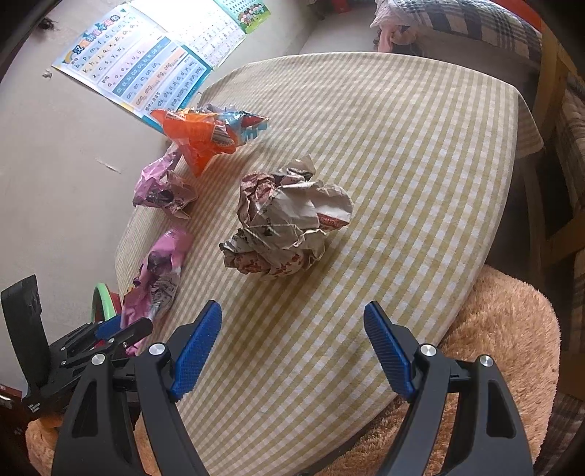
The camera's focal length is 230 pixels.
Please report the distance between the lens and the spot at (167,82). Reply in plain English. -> About 0.56 metres from the camera.
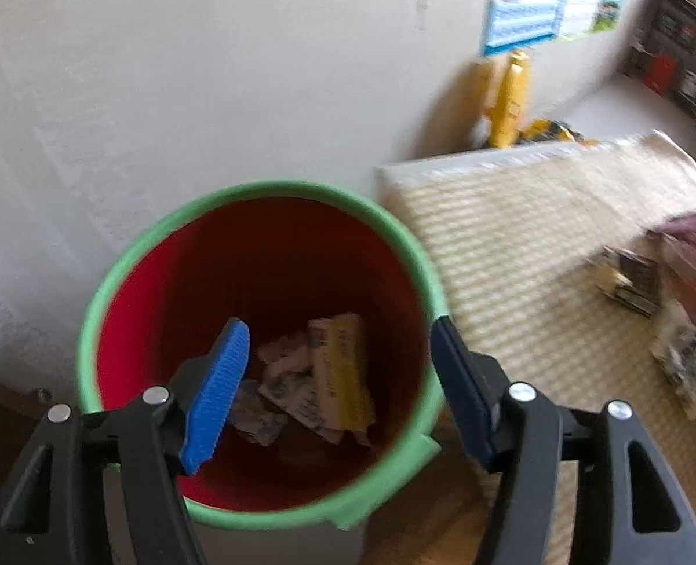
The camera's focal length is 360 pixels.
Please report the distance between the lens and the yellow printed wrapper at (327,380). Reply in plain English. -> About 0.36 metres from the camera.
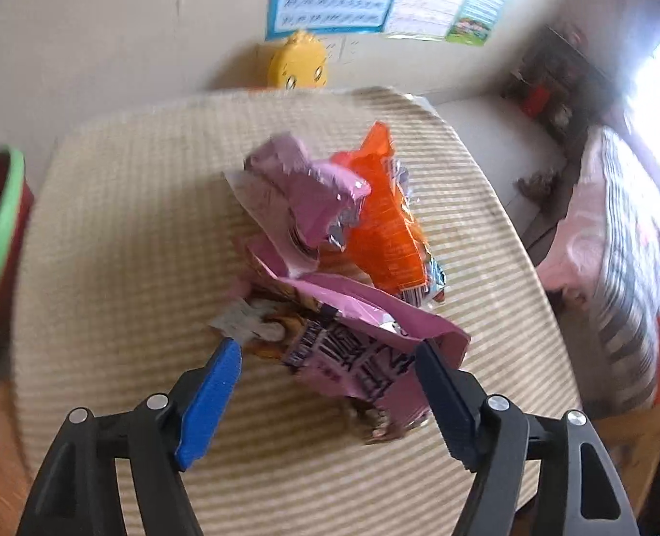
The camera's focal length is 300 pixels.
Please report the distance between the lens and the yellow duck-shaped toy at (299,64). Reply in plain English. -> About 0.54 metres from the camera.
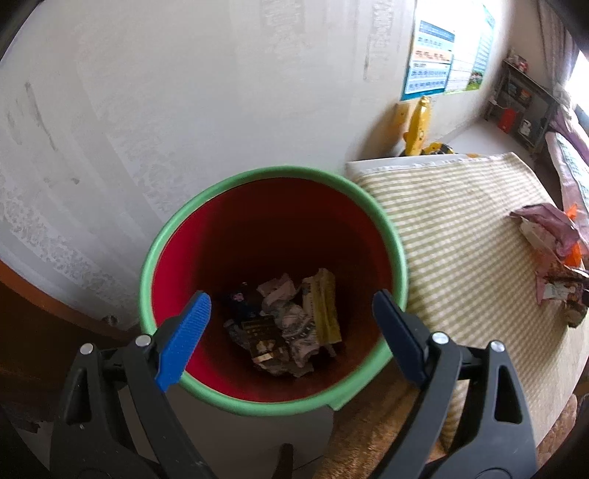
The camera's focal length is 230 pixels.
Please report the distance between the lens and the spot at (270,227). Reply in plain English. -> About 0.31 metres from the camera.
